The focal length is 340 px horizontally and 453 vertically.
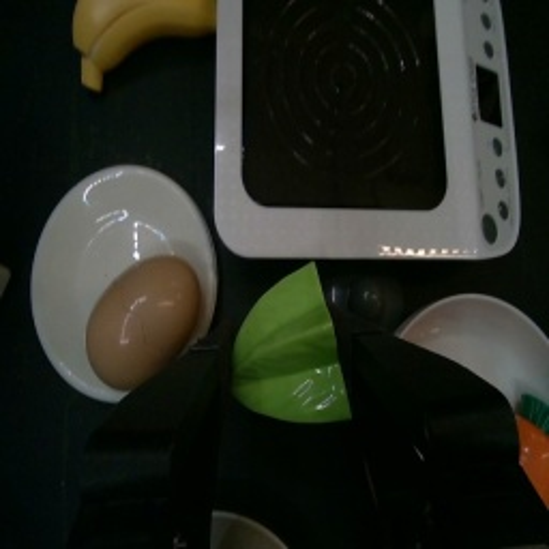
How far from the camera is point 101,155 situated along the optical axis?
20.6 centimetres

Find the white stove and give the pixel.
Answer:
(348, 114)

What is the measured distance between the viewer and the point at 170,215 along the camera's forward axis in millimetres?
195

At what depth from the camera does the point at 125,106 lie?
8.30 inches

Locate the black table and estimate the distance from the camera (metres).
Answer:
[121,153], 0.207 metres

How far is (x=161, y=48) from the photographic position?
0.710ft

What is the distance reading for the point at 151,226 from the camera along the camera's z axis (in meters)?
0.194

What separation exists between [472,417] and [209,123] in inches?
7.51

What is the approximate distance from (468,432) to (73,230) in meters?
0.202

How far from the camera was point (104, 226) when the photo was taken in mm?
192

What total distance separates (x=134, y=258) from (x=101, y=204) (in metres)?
0.030

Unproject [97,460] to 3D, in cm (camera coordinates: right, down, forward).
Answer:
(-3.7, 2.9, 7.0)

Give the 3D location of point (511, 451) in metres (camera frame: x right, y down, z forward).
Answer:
(0.051, 0.028, 0.071)

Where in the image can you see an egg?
(129, 312)

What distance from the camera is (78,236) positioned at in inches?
7.50

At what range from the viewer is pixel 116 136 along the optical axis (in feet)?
0.683
